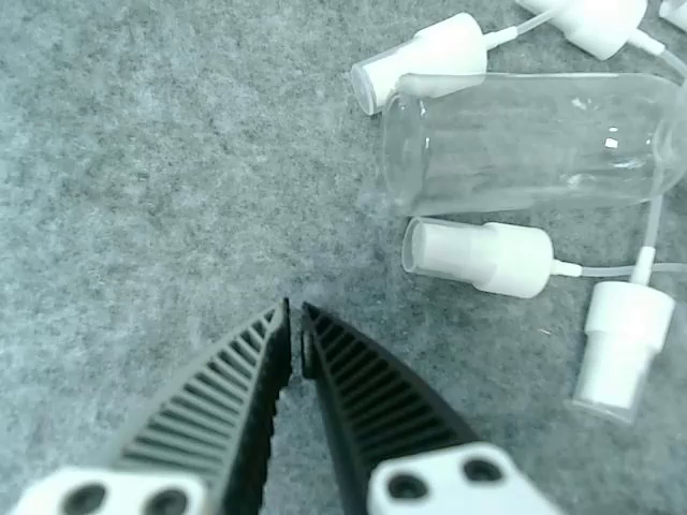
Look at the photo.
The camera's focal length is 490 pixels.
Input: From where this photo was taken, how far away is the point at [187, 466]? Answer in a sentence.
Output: Along the camera's viewing axis, the point at [187, 466] is 8.0 cm out.
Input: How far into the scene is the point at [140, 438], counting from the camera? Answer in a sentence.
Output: From the look of it, the point at [140, 438] is 8.7 cm from the camera.
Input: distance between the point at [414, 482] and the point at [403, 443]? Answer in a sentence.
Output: The 3D distance between the point at [414, 482] and the point at [403, 443] comes to 1.2 cm.
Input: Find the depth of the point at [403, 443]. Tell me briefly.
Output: The point at [403, 443] sits 8.6 cm from the camera.
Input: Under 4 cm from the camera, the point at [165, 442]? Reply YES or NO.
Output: NO
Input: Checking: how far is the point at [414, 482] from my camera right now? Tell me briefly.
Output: The point at [414, 482] is at a depth of 7.4 cm.
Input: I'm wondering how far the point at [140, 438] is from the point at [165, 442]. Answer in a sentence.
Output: distance from the point at [165, 442] to the point at [140, 438] is roughly 0.6 cm
